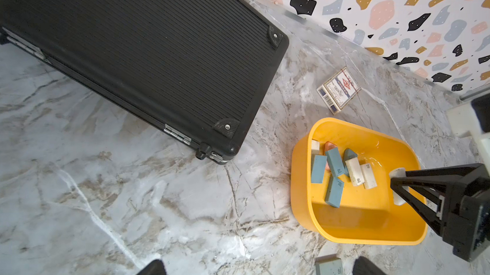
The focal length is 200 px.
Input: What lateral offset separates the grey eraser seen at <328, 269> from the gripper's fingertips?
Output: right 10.4 centimeters
Input: What lateral offset separates the black case seen at <135, 51> from the gripper's fingertips?
Output: left 13.1 centimeters
Input: Moving forward 35 centimeters along where it's aimed, does the hand stay short of the black case seen at <135, 51>? Yes or no?
Output: no
Input: How far is the grey eraser seen at <328, 269> from me, looking through this camera?
Output: 29.8 centimeters
